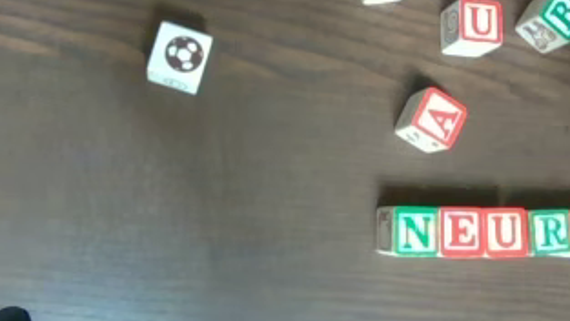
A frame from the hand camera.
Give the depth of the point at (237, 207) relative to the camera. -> It's roughly 367 millimeters from the lens.
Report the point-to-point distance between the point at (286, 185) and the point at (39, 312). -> approx 159 millimeters
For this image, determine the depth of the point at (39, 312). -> That's 339 millimeters.
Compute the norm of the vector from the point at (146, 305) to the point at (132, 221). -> My estimate is 49 millimeters.
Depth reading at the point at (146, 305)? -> The camera is 351 millimeters from the point at (146, 305).
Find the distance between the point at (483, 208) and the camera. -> It's roughly 367 millimeters from the lens.
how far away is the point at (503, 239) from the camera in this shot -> I'd say 368 millimeters.
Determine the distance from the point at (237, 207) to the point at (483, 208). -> Close to 153 millimeters.
